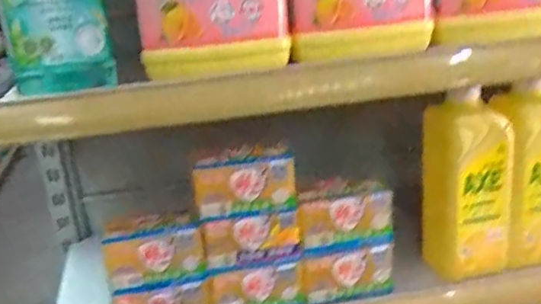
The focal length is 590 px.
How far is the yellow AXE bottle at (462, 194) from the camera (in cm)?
71.0
